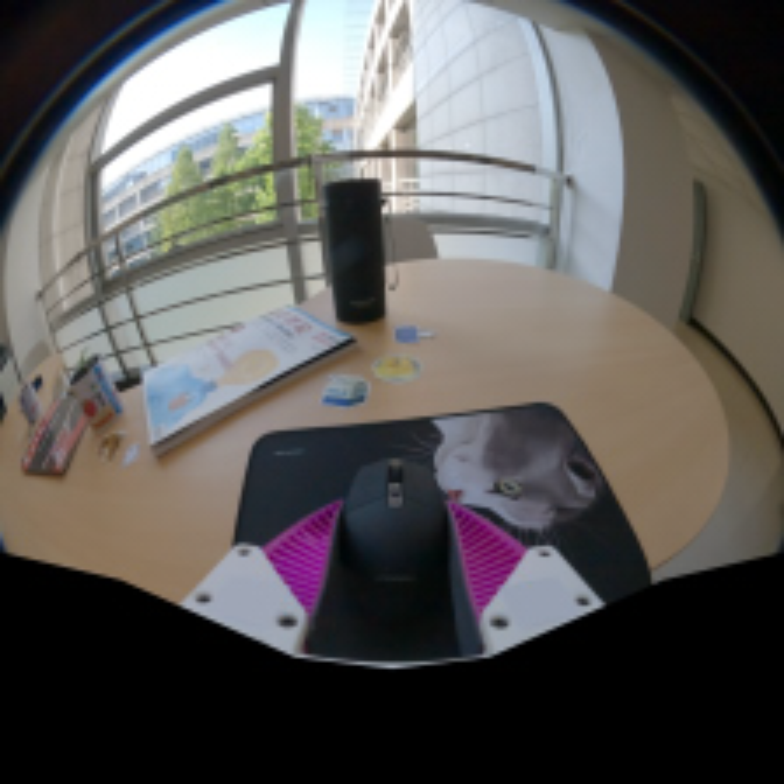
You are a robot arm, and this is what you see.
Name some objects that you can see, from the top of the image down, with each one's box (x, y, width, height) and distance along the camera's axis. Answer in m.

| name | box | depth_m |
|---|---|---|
| black cylindrical speaker | [326, 178, 59, 144] | 0.389 |
| thick paperback book | [144, 308, 213, 147] | 0.349 |
| blue sticker | [396, 326, 24, 17] | 0.413 |
| yellow round sticker | [371, 354, 49, 28] | 0.348 |
| cat mouse pad | [234, 402, 417, 200] | 0.228 |

